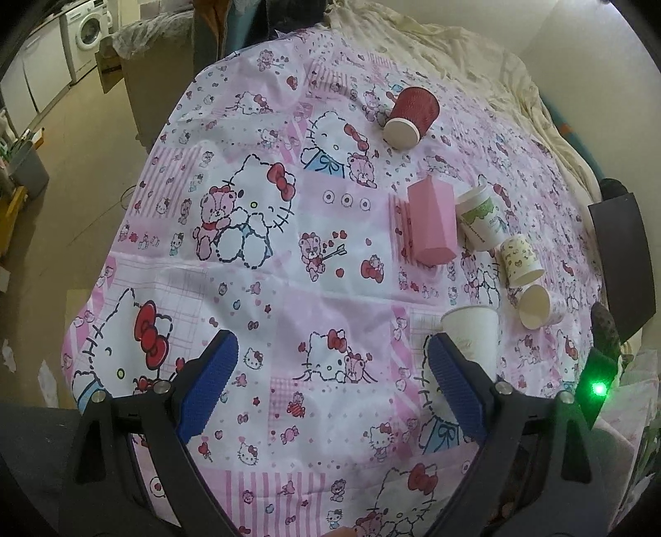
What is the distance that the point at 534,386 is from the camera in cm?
27.1

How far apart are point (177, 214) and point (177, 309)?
0.11 m

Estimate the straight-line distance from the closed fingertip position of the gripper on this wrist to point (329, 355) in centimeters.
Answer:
10.9

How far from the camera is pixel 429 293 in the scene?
0.966 ft

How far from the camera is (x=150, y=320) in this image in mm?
175

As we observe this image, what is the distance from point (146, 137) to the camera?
0.65 meters

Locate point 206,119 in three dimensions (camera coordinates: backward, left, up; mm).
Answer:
(-271, 168, 195)

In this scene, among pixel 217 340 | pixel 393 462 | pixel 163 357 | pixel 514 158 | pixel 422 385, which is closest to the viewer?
pixel 217 340

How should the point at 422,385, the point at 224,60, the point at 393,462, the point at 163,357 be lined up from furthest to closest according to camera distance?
the point at 224,60 → the point at 422,385 → the point at 393,462 → the point at 163,357

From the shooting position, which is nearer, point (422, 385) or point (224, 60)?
point (422, 385)

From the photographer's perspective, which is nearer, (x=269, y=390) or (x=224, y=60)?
(x=269, y=390)

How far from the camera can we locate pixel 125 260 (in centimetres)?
20.4

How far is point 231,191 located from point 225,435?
9.11 inches

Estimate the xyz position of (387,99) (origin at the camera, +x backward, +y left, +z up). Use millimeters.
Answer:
(-444, -115, 347)

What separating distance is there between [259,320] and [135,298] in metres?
0.13

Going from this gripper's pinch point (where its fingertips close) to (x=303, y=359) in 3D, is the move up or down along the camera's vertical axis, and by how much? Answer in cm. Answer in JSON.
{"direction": "down", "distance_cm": 4.9}

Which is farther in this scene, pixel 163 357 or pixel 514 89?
pixel 514 89

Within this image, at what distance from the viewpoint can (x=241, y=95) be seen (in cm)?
30.2

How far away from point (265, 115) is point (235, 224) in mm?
176

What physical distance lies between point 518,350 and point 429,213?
0.869 ft

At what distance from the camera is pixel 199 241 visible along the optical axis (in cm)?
21.7

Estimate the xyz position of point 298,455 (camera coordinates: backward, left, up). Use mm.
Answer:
(-164, 28, -155)

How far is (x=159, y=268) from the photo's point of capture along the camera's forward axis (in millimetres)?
203

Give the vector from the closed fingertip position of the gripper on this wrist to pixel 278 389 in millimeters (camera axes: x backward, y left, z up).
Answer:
(-60, 45, -69)

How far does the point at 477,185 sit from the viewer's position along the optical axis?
1.382 feet

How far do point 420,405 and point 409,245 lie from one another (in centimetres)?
19.0

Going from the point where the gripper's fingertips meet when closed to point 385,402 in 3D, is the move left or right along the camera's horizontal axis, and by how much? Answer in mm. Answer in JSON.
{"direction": "right", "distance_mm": 51}
